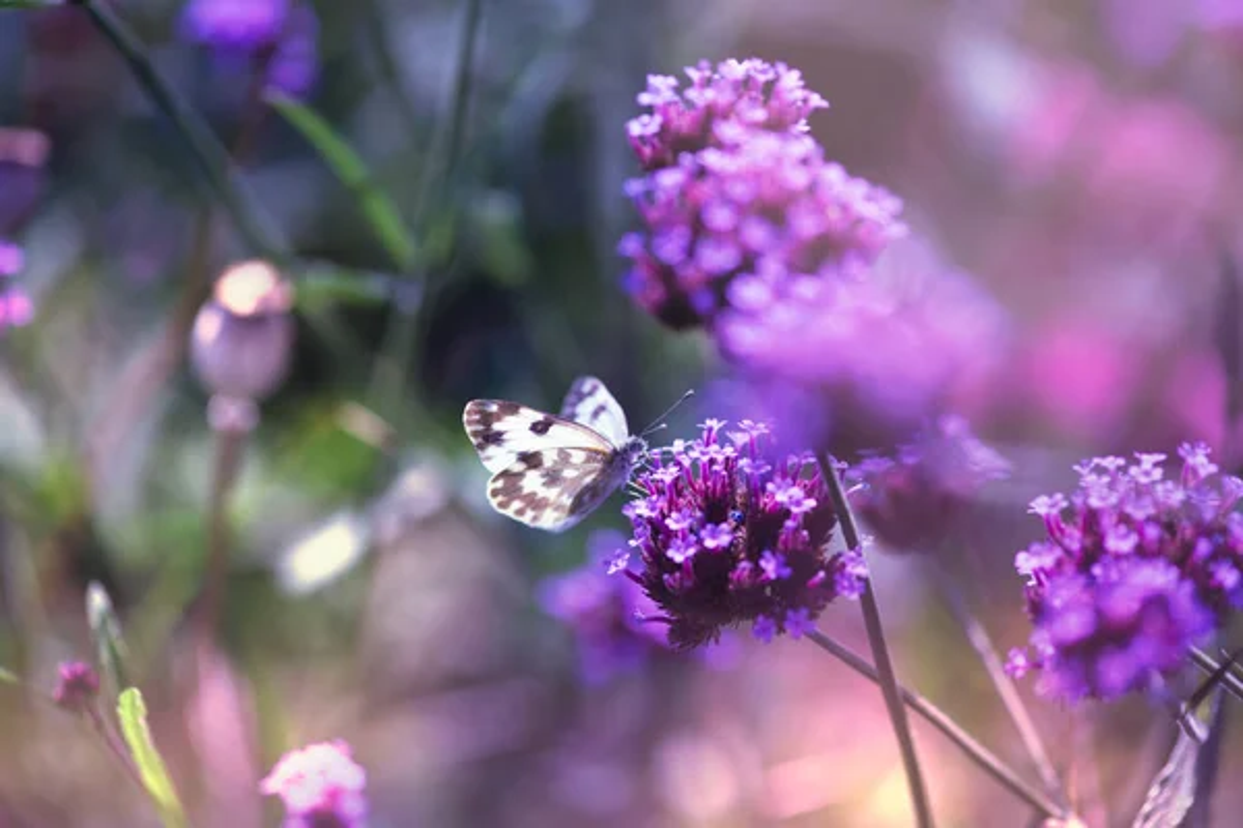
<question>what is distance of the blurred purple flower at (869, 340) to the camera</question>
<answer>The image puts the blurred purple flower at (869, 340) at a depth of 30.2 cm.</answer>
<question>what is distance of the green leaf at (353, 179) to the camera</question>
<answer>The image puts the green leaf at (353, 179) at a depth of 47.3 cm.</answer>
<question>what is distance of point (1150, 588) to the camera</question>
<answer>The image puts point (1150, 588) at a depth of 29.6 cm.</answer>
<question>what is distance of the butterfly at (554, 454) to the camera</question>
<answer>The image puts the butterfly at (554, 454) at a depth of 35.7 cm.</answer>
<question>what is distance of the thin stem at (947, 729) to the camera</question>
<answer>The image puts the thin stem at (947, 729) at a depth of 31.9 cm.</answer>
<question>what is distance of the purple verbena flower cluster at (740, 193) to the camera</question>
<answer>The image puts the purple verbena flower cluster at (740, 193) at a depth of 32.1 cm.</answer>
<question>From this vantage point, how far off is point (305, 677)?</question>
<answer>From where the picture was taken, point (305, 677) is about 61.6 cm away.</answer>
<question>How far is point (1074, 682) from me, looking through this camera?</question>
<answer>The distance between the camera and point (1074, 682) comes out to 30.1 cm.</answer>
